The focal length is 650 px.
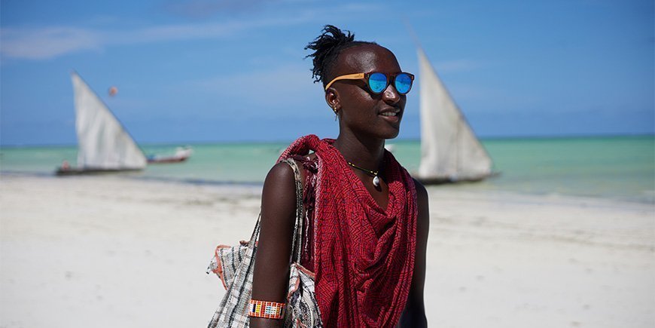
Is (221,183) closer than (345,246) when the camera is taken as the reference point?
No

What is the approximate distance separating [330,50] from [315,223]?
0.59 meters

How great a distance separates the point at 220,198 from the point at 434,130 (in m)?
10.3

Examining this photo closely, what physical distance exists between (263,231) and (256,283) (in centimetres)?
15

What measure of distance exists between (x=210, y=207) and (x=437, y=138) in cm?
1234

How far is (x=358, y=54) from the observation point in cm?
199

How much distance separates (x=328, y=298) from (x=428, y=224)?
1.63 ft

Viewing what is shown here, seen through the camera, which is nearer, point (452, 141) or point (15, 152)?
point (452, 141)

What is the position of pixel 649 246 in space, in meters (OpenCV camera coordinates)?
(4.77, 1.22, 9.61)

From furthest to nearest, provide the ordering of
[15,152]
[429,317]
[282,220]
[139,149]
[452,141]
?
[15,152] > [139,149] > [452,141] > [429,317] > [282,220]

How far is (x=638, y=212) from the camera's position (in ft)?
45.8

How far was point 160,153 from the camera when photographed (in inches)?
2687

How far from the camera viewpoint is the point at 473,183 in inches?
923

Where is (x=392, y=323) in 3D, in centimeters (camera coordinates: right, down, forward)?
(20, 48, 197)

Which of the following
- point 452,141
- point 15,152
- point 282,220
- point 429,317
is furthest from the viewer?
point 15,152

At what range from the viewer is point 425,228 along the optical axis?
2.16 metres

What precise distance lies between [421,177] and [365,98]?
71.7 ft

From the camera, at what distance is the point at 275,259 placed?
1877 mm

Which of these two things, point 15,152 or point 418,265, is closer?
point 418,265

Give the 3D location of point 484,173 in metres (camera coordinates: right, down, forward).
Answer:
(5.95, 0.34, 24.56)

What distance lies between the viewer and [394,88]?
1962 millimetres

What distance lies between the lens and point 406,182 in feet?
6.97

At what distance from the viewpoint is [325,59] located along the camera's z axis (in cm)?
212
